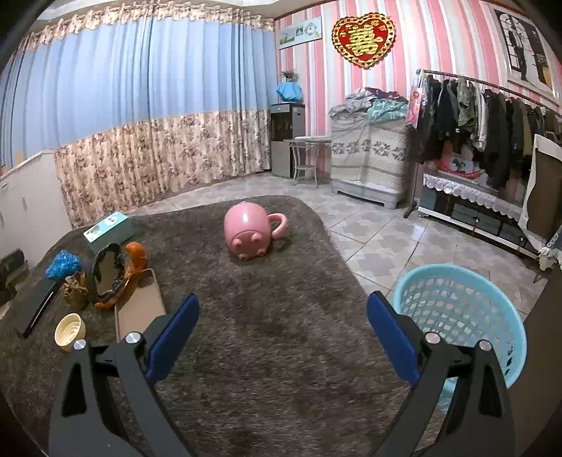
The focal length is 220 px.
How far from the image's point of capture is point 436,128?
1194 mm

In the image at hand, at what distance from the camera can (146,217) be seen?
46.7cm

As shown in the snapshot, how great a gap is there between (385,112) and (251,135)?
1816mm

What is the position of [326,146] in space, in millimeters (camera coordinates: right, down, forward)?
(512, -980, 2346)

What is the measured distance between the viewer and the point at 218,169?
2644 mm

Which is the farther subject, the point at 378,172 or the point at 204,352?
the point at 378,172

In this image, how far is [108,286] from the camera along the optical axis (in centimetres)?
22.5

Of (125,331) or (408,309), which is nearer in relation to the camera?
(125,331)

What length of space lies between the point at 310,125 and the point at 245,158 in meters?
0.985

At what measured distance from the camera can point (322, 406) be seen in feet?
0.442

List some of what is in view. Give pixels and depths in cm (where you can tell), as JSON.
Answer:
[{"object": "beige phone case", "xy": [141, 302], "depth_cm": 24.1}, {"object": "tiled floor", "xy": [383, 239], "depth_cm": 135.2}, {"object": "blue basket", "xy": [460, 313]}]

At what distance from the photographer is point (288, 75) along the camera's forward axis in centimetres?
238.1

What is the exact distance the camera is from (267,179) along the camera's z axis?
108.94 inches

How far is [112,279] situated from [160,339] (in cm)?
26.1

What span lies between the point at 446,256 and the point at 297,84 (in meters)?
2.624

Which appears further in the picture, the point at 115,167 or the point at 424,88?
the point at 115,167

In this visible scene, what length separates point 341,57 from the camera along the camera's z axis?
1894mm

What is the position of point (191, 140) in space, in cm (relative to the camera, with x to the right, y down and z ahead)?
(-107.4, -106.7, 224.8)
